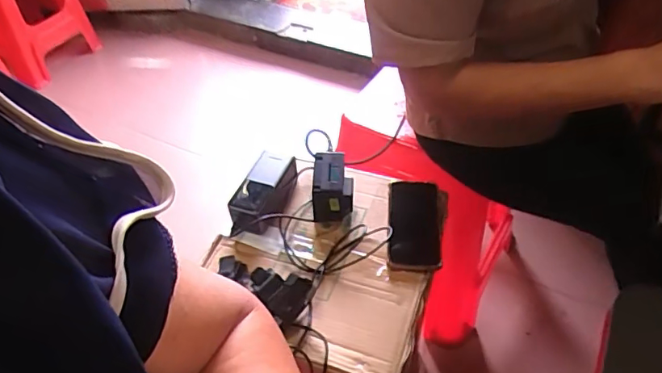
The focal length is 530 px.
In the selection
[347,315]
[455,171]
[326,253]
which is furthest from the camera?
[455,171]

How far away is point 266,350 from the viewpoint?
0.348m

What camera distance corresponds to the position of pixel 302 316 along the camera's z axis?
2.141 feet

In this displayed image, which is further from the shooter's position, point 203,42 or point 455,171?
point 203,42

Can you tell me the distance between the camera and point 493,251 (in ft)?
3.715

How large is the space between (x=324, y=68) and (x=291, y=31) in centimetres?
19.8

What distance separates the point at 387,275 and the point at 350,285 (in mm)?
51

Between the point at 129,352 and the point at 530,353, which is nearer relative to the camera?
the point at 129,352

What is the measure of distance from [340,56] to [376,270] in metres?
1.403

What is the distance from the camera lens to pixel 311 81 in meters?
2.064

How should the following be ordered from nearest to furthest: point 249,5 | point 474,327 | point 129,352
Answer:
point 129,352, point 474,327, point 249,5

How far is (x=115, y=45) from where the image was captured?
2.260 meters

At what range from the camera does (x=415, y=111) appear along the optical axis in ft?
2.663

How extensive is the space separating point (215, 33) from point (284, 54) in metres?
0.291

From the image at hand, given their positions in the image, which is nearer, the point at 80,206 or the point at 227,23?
the point at 80,206

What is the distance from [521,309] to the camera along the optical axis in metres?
1.228

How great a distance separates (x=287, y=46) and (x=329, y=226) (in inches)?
57.37

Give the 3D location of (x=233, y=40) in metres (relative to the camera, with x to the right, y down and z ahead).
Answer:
(-0.393, -0.589, 2.129)

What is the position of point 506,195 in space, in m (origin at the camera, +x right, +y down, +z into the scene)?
(0.288, 0.015, 0.863)

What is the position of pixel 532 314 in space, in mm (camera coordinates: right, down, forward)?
(464, 295, 1213)

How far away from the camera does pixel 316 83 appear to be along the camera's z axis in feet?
6.740

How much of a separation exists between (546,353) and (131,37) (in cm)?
197.2

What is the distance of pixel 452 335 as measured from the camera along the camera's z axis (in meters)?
1.174
